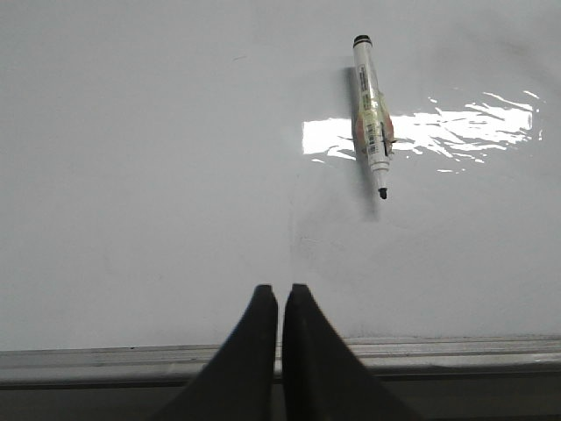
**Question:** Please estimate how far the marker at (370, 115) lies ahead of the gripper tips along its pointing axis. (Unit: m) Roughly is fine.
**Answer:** 0.22 m.

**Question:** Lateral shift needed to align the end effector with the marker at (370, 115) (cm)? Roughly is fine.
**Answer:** 7 cm right.

